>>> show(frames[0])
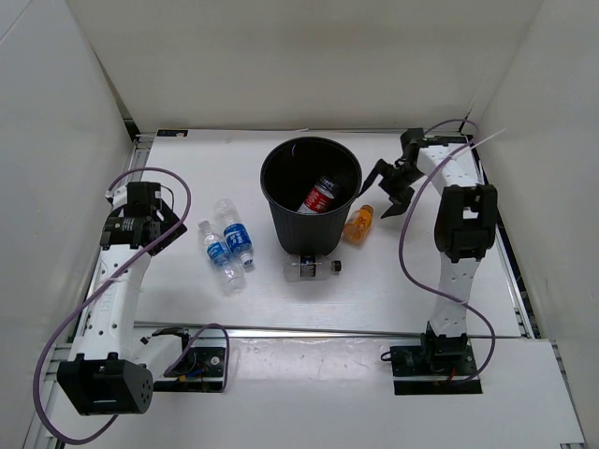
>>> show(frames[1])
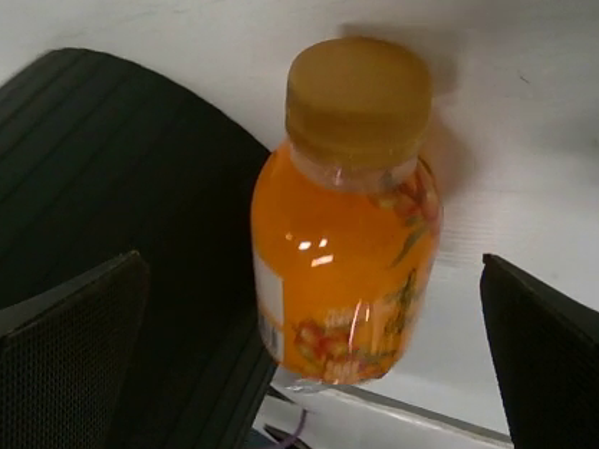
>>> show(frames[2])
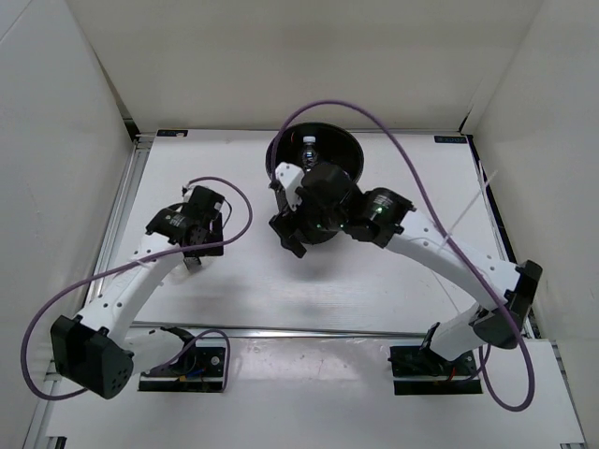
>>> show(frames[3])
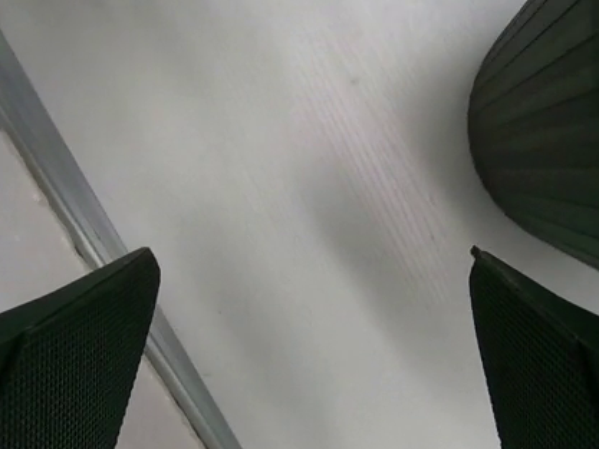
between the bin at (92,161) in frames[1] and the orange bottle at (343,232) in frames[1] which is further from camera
the bin

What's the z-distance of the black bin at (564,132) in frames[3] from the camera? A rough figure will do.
20 cm

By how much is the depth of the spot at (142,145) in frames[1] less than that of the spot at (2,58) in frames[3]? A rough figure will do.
20 cm

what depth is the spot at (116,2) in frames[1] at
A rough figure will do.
21 cm

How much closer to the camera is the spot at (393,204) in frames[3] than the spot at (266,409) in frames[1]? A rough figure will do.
44 cm

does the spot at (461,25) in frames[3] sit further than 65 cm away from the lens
no

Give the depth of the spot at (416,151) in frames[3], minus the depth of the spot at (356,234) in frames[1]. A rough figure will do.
23 cm

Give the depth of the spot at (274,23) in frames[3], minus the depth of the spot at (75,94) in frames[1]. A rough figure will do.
17 cm

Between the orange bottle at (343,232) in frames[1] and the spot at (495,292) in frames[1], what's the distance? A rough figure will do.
5 cm

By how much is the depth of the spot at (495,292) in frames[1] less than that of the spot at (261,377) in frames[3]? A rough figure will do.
28 cm

